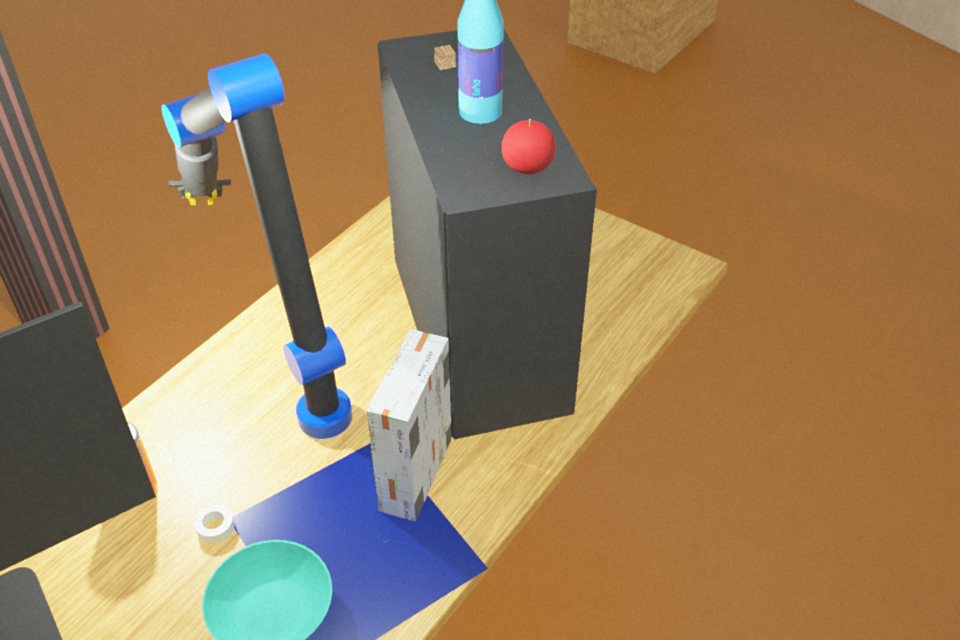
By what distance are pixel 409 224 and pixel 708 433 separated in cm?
111.0

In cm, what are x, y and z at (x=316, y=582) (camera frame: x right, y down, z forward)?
(-22.3, 35.7, 138.1)

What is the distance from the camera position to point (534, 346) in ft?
4.846

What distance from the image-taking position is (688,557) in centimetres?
215.1

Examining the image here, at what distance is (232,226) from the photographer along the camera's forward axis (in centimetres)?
293.2

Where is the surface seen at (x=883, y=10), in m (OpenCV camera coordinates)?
(1.514, -1.161, 3.805)

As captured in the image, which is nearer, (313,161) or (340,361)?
(340,361)

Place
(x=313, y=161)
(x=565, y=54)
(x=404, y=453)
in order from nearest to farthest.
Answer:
(x=404, y=453) < (x=313, y=161) < (x=565, y=54)

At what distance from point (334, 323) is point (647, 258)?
58.8 cm

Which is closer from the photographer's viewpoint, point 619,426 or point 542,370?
point 542,370

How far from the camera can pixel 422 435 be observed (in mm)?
1399

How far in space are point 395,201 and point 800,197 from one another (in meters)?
1.726

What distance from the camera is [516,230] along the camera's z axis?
4.304ft

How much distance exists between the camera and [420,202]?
1436 millimetres

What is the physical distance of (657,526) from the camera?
2.206 m

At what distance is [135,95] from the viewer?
11.234ft

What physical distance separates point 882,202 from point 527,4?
1.583m
